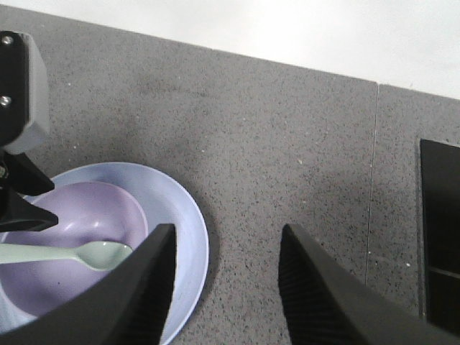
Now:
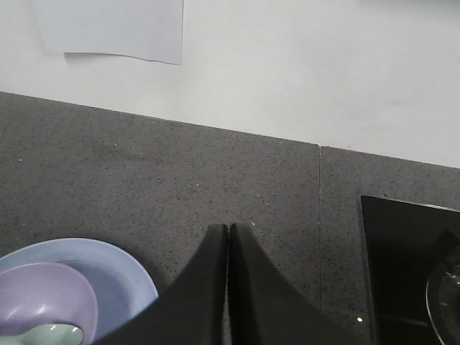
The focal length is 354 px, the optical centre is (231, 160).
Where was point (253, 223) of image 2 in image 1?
[300, 161]
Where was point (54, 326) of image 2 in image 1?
[106, 243]
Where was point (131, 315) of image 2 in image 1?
[177, 238]
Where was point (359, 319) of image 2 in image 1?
[408, 264]
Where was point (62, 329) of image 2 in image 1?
[114, 246]
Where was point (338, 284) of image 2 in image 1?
[387, 228]
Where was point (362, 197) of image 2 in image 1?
[422, 141]
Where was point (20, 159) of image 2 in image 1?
[69, 83]
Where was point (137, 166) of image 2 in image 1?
[183, 96]
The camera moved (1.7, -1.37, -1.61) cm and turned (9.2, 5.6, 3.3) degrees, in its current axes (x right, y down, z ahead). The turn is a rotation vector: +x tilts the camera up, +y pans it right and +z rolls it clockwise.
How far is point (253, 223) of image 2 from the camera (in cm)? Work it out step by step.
Match in image 1: (300, 161)
Lens distortion: small
With the camera's turn undone = (300, 161) rotated by (-9.2, -5.6, -3.3) degrees = (267, 215)
Parallax in x = 267 - 253 = 14 px
Pixels from centre = 267 - 231 = 36 px
Depth = (focal length * move right - pixels from centre * move ahead) / parallax = (354 * 1.7 - 36 * (-1.61)) / 14 = (601.8 - (-57.96)) / 14 = 659.76 / 14 = 47.1 cm
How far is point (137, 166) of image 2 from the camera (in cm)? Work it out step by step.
Match in image 1: (183, 96)
Lens distortion: small
With the camera's turn undone = (183, 96) rotated by (-9.2, -5.6, -3.3) degrees = (146, 157)
Parallax in x = 146 - 137 = 9 px, too small to triangulate
Depth: about 53.7 cm
